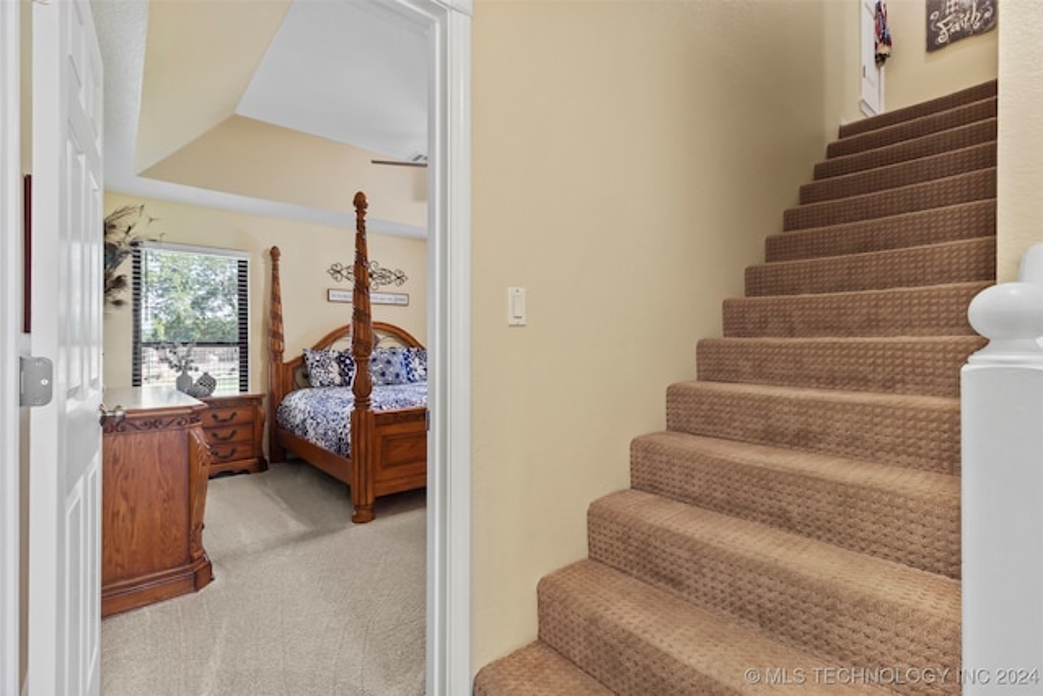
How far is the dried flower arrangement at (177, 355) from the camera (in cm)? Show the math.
Edge pixels: (155, 349), (194, 349)
Physical size ≈ 33.4 cm
Size in pixels = 194 - 155 = 39 px
Focal length ≈ 520 px
Depth = focal length · physical size / size in pixels = 520 · 33.4 / 39 = 445.3 cm
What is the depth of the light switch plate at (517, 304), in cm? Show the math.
Edge pixels: (516, 287), (516, 326)
Physical size ≈ 11.8 cm
Size in pixels = 326 - 287 = 39 px
Depth = focal length · physical size / size in pixels = 520 · 11.8 / 39 = 157.3 cm
